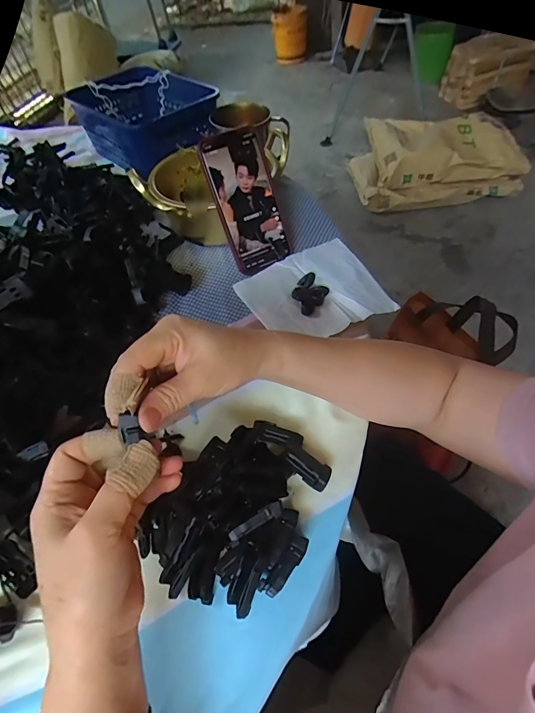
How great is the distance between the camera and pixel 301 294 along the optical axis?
0.438 m

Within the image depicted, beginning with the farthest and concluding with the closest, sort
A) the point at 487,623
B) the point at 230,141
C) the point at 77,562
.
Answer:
the point at 230,141 > the point at 487,623 > the point at 77,562

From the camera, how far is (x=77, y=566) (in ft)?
0.614

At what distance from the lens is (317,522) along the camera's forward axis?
31.2 cm

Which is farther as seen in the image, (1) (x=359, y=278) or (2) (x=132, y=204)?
(2) (x=132, y=204)

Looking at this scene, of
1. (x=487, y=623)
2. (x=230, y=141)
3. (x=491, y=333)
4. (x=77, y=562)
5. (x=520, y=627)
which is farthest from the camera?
(x=491, y=333)

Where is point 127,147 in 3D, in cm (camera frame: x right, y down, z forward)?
(-23.4, -35.1, 63.7)

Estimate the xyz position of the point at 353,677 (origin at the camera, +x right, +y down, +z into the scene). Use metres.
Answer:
(0.122, 0.457, 0.540)

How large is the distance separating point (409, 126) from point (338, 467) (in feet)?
7.123

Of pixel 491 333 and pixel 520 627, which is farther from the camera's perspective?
pixel 491 333

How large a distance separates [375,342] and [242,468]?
6.36 inches

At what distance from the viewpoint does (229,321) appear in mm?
446

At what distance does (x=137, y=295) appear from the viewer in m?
0.401

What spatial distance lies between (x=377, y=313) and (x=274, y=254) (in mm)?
151

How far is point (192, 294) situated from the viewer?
479 millimetres

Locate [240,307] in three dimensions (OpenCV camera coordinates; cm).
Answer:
(-3.3, -5.9, 45.6)

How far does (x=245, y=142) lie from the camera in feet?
1.477

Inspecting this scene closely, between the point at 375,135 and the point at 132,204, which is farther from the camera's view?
the point at 375,135

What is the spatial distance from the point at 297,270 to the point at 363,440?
23.7 centimetres

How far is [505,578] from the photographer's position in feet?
0.815

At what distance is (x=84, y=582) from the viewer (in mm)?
185

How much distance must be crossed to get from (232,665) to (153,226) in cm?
51.9

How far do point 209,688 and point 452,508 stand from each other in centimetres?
44.0
